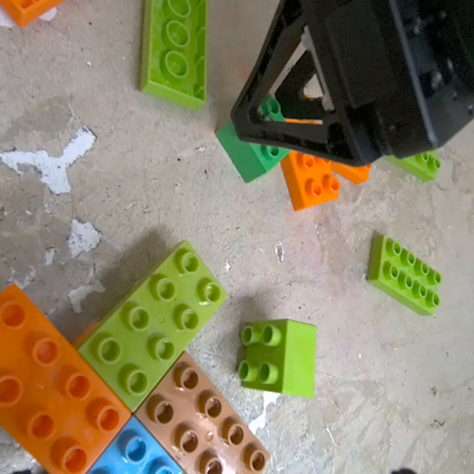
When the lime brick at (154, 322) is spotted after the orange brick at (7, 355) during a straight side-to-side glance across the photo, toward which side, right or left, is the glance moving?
Right

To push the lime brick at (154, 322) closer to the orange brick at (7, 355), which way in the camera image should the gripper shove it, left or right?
Left

